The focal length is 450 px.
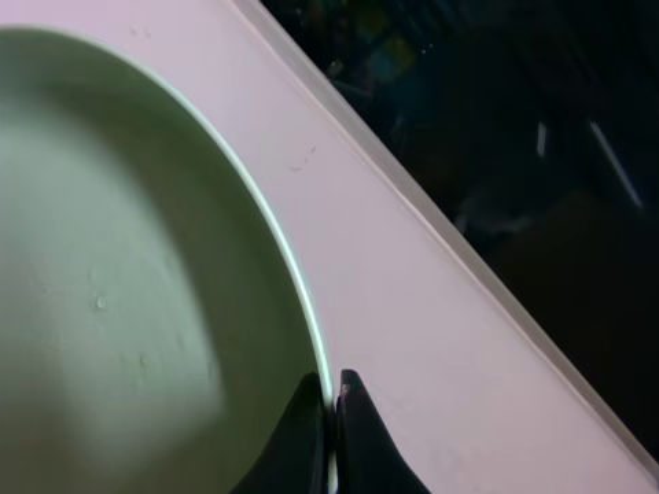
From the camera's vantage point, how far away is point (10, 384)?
0.145 meters

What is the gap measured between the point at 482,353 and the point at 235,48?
21.14 inches

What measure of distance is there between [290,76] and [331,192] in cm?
13.7

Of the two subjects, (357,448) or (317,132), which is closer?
(357,448)

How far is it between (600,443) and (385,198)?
2.191ft

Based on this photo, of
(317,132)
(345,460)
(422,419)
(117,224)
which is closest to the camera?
(345,460)

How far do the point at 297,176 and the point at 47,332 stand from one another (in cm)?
38.5

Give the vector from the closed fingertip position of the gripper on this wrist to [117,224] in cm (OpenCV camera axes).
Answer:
(-6.2, -4.1, 3.7)

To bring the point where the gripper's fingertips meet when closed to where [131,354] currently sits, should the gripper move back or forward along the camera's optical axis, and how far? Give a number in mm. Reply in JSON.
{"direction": "forward", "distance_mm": 38}

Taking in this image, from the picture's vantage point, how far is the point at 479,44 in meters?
0.679

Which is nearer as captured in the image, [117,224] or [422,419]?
[117,224]

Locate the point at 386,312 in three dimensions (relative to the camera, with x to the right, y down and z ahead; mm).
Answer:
(76, 88, 602)

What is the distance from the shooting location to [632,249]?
783 millimetres

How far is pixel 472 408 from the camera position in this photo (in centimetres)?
70.7

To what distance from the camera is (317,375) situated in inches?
3.47

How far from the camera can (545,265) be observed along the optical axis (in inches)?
30.70

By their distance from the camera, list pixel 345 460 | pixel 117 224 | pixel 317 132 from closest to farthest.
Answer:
pixel 345 460
pixel 117 224
pixel 317 132

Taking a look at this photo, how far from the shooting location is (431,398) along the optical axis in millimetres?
677

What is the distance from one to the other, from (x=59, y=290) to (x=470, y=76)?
27.14 inches

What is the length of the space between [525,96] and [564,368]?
45.0cm

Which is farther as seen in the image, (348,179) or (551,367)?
(551,367)

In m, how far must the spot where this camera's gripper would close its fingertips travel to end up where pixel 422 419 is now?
0.651

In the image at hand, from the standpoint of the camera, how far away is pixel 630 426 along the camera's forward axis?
2.964ft

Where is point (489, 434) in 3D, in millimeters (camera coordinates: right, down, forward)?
(264, 310, 737)

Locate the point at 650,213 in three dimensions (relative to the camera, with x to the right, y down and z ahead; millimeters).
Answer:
(549, -58, 765)

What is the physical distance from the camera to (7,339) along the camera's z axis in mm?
144

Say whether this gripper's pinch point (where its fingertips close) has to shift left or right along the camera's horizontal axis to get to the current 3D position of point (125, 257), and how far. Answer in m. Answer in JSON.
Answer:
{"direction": "left", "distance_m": 0.060}
